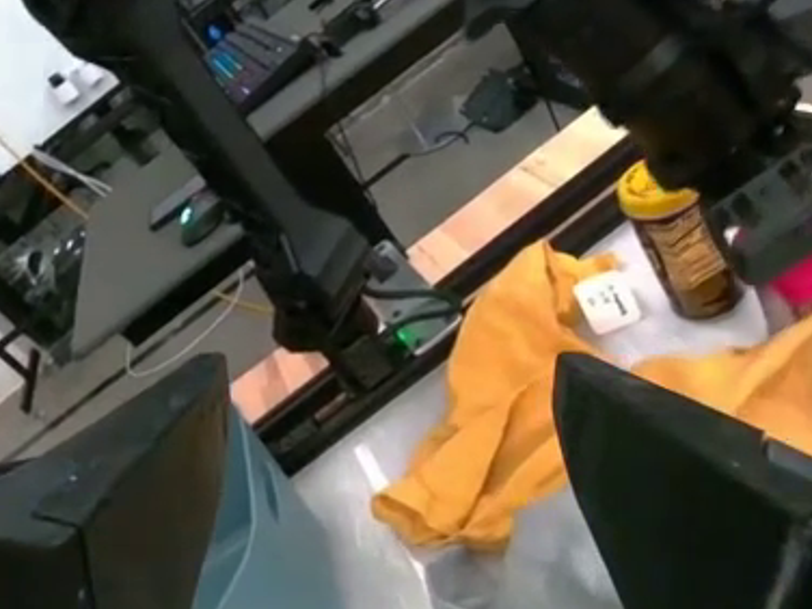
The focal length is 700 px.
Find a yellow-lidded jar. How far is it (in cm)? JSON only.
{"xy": [661, 212], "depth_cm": 42.8}
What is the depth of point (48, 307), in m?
3.514
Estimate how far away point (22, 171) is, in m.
3.280
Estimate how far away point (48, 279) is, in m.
3.483
